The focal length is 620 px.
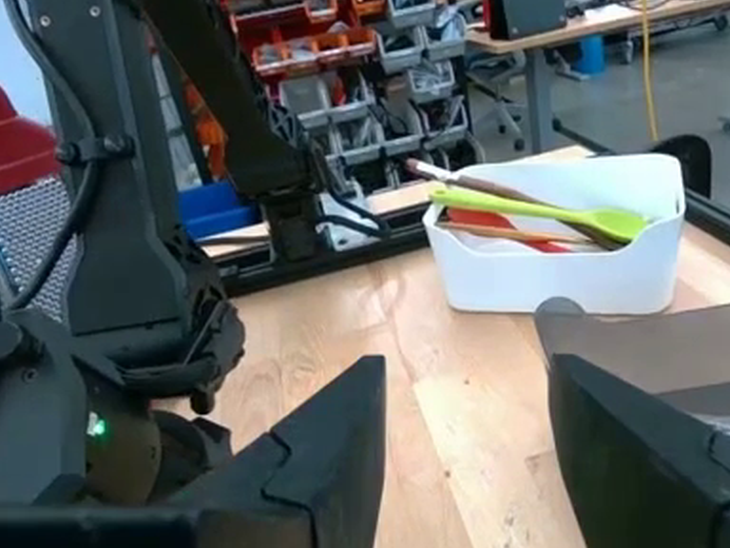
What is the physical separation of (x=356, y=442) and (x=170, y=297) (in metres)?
0.226

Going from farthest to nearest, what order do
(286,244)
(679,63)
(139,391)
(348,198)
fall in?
(679,63) → (348,198) → (286,244) → (139,391)

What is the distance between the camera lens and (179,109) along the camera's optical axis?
249.6 cm

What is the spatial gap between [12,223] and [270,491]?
42.2 centimetres

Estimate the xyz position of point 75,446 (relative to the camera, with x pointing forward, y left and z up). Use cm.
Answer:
(19.3, 8.8, -5.2)

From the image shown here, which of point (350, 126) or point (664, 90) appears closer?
point (350, 126)

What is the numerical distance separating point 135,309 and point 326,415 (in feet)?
0.746

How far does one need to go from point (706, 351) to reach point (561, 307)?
0.105m

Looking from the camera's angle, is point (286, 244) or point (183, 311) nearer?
point (183, 311)

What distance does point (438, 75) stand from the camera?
213.8 cm

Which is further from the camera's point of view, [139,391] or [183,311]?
[183,311]

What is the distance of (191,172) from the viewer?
2.633 metres

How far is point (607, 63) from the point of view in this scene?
164.11 inches

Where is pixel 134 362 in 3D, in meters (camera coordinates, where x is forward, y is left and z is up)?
(0.278, 0.101, -0.039)

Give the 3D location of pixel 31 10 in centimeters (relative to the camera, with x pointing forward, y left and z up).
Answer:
(28.6, 14.9, 11.8)

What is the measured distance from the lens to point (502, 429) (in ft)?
1.262

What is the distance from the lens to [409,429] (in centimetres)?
40.4

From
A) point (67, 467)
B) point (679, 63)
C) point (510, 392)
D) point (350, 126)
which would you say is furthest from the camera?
point (679, 63)

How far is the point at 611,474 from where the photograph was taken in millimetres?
79

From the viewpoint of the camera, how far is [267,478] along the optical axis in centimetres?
6.3

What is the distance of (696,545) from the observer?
60 millimetres

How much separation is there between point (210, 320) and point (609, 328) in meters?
0.300

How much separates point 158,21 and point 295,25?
5.923 ft
